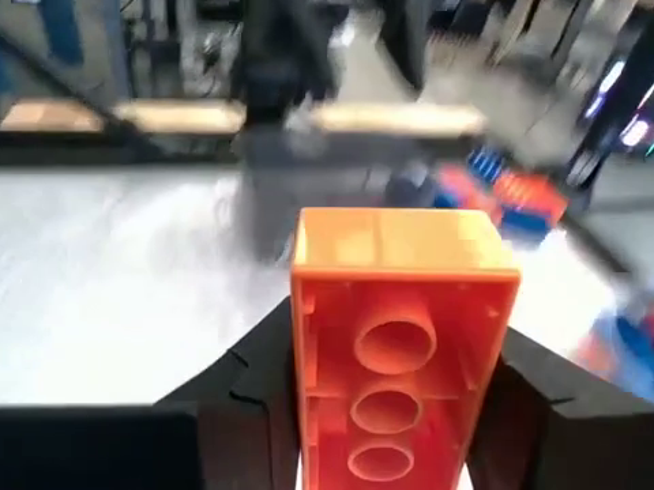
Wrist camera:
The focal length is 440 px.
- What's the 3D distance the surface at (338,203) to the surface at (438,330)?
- 0.481 meters.
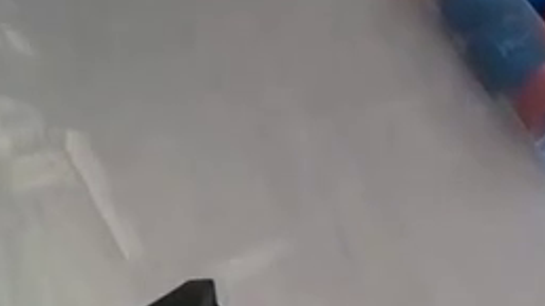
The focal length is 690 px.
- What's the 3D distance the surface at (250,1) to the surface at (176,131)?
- 0.099 meters.
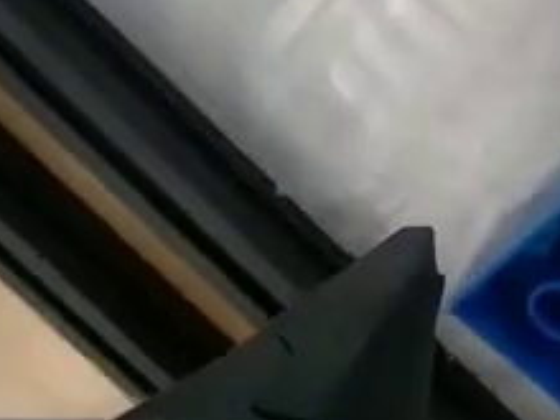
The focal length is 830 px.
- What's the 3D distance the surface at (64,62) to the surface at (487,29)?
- 0.093 meters.
